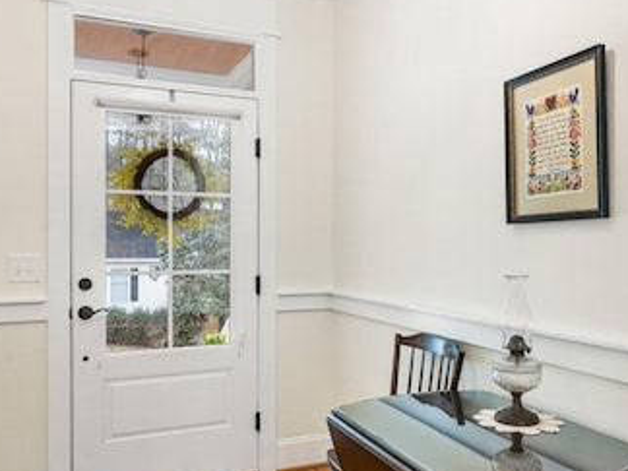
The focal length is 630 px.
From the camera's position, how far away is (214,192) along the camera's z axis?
3336mm

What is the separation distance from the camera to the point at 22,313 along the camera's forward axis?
118 inches

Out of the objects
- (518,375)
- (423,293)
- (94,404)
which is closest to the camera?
(518,375)

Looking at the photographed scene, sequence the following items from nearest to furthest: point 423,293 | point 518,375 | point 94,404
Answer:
point 518,375, point 423,293, point 94,404

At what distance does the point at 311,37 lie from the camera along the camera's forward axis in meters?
3.53

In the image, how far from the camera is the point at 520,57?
2.02m

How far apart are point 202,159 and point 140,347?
100 cm

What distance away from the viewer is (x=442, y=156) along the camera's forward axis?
247 cm

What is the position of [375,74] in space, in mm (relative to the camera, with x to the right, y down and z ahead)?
(308, -794, 3067)

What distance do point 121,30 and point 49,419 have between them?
6.26 ft

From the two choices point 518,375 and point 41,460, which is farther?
point 41,460

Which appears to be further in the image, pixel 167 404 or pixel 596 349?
pixel 167 404

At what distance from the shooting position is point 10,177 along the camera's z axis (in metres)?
3.00

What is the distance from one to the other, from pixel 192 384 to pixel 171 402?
0.42 ft

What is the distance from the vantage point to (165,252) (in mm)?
3239

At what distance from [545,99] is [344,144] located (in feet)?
5.34

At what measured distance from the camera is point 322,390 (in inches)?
139

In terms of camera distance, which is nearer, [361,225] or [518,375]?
[518,375]

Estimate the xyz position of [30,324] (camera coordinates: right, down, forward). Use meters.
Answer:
(-1.29, 0.41, 3.03)

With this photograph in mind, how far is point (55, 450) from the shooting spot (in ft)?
10.0

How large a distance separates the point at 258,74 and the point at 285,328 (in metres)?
1.39

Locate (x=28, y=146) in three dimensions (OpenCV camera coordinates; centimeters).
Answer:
(-131, -41, 303)

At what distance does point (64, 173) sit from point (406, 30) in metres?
1.72
